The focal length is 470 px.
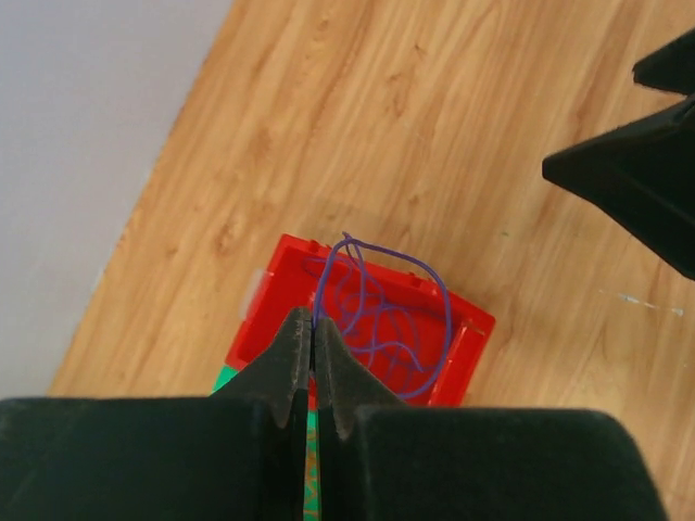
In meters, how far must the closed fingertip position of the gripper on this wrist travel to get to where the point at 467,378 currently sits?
0.246

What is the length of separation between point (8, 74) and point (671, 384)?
0.604 metres

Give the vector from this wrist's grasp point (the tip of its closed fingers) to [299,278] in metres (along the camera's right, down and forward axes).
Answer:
(-0.033, -0.004, 0.274)

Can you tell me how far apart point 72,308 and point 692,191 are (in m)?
0.587

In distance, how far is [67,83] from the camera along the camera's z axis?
1.493 ft

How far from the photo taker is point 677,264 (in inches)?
7.05

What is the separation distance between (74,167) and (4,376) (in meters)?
0.244

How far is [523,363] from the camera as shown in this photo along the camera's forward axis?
1.257 ft

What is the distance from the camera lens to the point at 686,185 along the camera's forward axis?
167mm

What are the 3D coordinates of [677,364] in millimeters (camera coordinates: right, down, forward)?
(237, 75, 351)

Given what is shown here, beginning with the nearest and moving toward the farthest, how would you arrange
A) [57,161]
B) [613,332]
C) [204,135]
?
1. [613,332]
2. [57,161]
3. [204,135]

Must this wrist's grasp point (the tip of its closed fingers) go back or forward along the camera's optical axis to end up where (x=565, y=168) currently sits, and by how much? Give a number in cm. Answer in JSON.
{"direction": "forward", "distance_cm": 5.6}

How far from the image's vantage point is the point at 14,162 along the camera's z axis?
43.3 centimetres

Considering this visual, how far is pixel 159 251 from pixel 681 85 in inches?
19.39

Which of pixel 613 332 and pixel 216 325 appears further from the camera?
pixel 216 325

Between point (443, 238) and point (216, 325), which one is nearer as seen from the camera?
point (443, 238)

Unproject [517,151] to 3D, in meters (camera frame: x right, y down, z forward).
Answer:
(0.151, -0.098, 0.431)

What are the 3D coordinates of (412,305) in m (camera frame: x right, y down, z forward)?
(0.055, 0.039, 0.409)

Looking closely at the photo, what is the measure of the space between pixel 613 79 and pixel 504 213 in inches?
5.84

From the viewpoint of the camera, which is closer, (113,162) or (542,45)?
(542,45)

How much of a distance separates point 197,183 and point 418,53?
28.5cm

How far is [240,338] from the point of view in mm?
382

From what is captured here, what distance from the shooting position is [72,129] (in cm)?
47.4

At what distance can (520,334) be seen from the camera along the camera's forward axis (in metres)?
0.390

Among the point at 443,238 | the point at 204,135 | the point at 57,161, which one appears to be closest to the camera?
the point at 443,238

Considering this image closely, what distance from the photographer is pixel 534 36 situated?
456 millimetres

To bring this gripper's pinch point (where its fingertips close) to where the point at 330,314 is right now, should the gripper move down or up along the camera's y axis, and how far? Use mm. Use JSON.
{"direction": "down", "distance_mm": 31}
